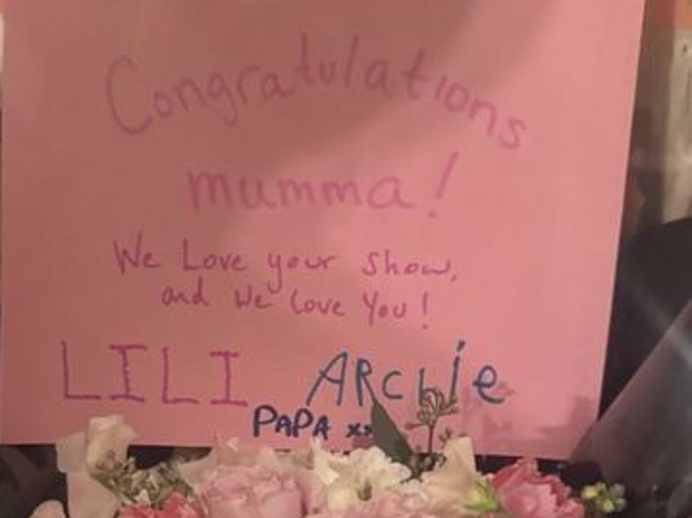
Query: At what distance from the camera does the pink card appear?
Result: About 1030mm.
Query: I need to know if point [479, 301] is closer than 2000mm to the camera.
Result: Yes.
Query: please estimate depth for point [405, 160]
Result: About 1020mm.
Query: How far is point [484, 255] from me, looking through this camera?
Result: About 1025mm.
Query: How much distance separates the camera from point [22, 253]?
Result: About 1043mm.
Query: Now find how far the pink card at [307, 203] is from point [484, 255].
Result: About 90mm.
